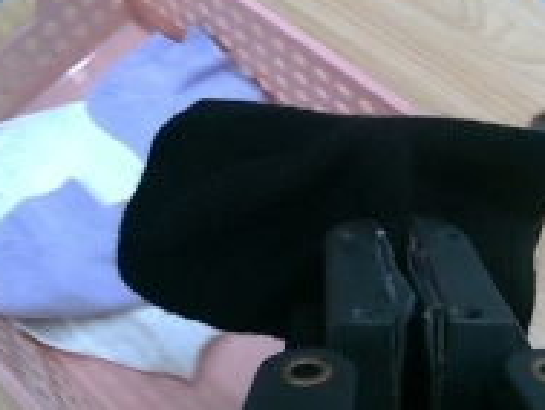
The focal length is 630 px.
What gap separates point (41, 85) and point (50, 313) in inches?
6.36

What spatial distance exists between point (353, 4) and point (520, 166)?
1.029 feet

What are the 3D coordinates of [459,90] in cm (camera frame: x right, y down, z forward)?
(12.0, -7.2, 39.2)

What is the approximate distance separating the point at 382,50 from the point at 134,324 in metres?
0.231

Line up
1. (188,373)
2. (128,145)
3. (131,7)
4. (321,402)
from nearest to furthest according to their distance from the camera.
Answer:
(321,402) < (188,373) < (128,145) < (131,7)

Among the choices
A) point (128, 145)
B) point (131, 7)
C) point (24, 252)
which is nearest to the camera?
point (24, 252)

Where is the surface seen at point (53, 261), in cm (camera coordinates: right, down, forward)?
(-11.6, 3.1, 34.9)

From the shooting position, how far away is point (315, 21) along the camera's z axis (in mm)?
426

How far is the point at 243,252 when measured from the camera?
149 mm

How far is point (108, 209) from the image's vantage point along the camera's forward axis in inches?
14.65

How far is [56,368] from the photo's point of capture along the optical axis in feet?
1.100

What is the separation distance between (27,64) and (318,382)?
38.3 cm

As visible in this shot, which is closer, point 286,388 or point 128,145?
point 286,388

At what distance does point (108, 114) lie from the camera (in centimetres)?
40.2

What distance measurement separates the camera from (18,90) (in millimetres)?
409

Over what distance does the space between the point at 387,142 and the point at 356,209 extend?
1.5cm

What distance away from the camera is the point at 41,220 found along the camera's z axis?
14.46 inches

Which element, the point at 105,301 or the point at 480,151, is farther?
the point at 105,301

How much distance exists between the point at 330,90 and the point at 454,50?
124 millimetres

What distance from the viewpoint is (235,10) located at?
34.5 cm

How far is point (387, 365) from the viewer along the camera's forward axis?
0.077m

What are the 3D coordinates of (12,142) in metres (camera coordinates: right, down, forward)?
(-0.157, -0.037, 0.403)

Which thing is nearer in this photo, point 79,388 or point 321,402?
point 321,402
